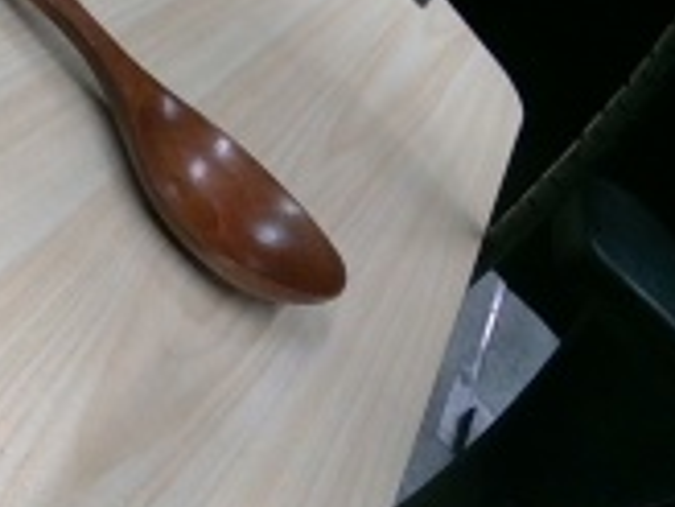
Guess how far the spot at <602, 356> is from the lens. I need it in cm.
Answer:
39.0
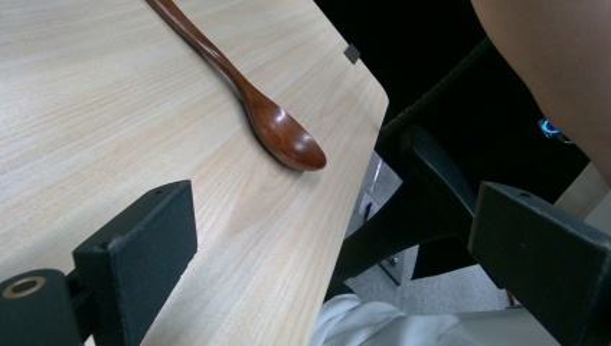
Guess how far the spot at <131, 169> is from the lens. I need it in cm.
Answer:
14.1
